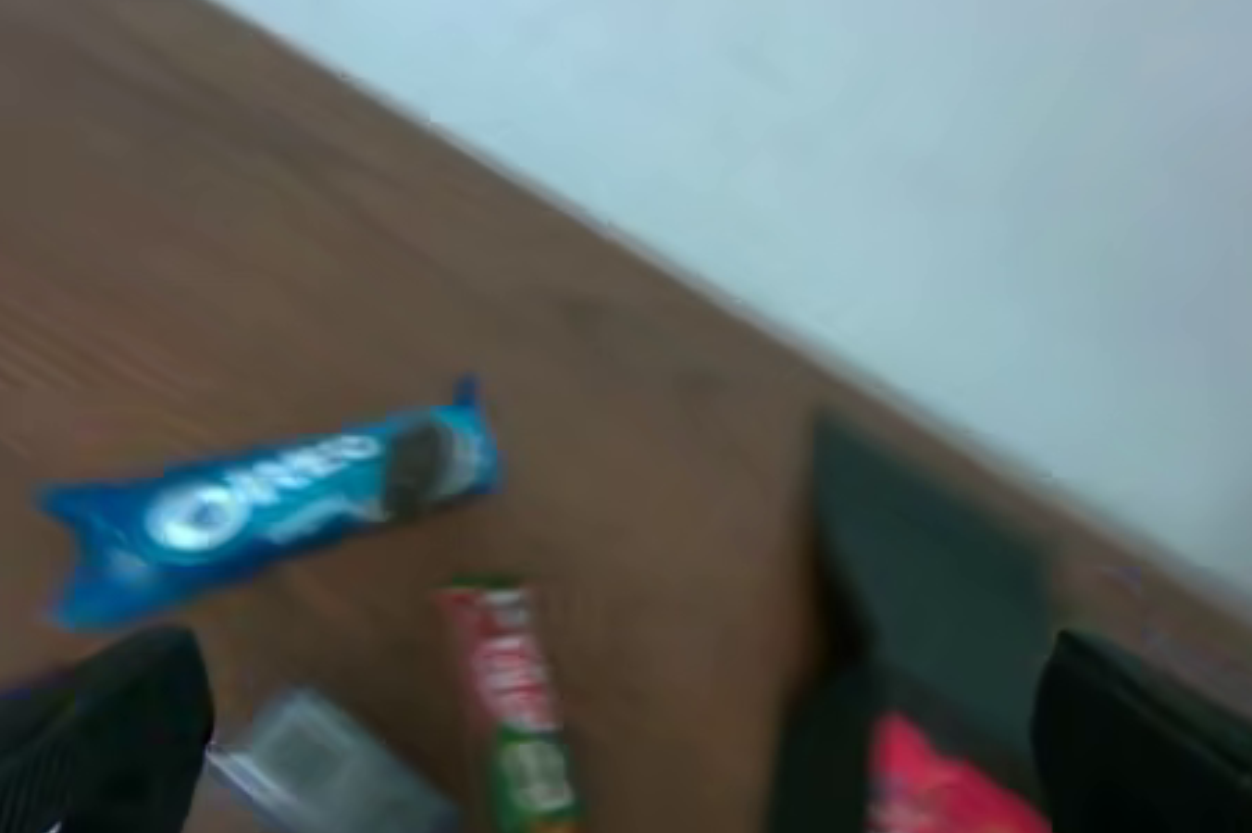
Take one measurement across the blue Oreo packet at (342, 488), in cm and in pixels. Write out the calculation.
Actual size ≈ 16.4 cm
Edges: (81, 556), (494, 449)
Size in pixels = √((494 − 81)² + (556 − 449)²) = 427 px
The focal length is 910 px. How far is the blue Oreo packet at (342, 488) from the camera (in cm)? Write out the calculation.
Distance = focal length × actual size / size in pixels = 910 × 16.4 / 427 = 35.0 cm
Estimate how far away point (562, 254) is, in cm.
58.7
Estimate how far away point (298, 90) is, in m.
0.574
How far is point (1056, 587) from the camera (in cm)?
59.5
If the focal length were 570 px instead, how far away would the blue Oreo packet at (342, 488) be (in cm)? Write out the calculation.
Distance = focal length × actual size / size in pixels = 570 × 16.4 / 427 = 21.9 cm
